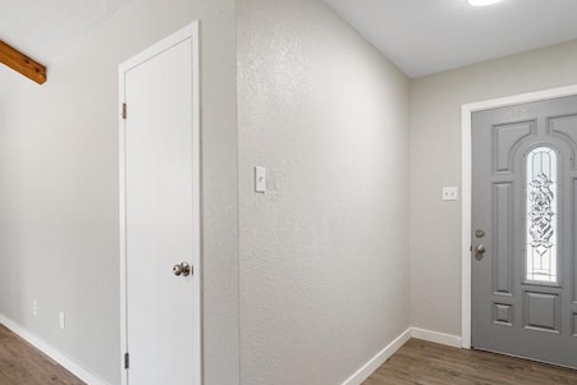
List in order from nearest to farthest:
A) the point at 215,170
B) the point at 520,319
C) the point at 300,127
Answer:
the point at 215,170 < the point at 300,127 < the point at 520,319

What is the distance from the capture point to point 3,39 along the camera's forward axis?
2458 millimetres

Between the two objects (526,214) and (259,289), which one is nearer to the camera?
(259,289)

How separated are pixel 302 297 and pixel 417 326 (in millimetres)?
1995

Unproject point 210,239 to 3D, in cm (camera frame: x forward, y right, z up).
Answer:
(152, -38, -23)

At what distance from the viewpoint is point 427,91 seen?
3.44m

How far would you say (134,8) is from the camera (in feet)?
6.52

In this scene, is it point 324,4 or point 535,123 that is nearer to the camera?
point 324,4

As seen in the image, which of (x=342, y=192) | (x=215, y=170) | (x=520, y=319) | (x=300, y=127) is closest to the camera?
(x=215, y=170)

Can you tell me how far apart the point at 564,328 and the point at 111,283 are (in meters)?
3.40

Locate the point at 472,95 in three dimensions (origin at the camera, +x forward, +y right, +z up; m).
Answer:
(3.23, 1.56, 0.81)

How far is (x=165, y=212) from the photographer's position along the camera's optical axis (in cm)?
171

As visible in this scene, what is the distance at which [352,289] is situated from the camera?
2.36 meters

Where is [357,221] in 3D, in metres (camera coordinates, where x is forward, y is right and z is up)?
(2.47, 0.48, -0.23)

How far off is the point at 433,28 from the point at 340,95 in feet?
2.87

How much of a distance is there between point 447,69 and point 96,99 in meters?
2.99

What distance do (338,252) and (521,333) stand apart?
1.88 m

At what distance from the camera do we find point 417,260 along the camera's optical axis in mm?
3356

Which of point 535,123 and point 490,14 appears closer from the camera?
point 490,14

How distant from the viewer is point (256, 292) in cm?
151

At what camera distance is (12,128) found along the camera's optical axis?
3.20m

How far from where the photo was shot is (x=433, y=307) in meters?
3.24

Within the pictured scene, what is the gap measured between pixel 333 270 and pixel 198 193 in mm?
1049
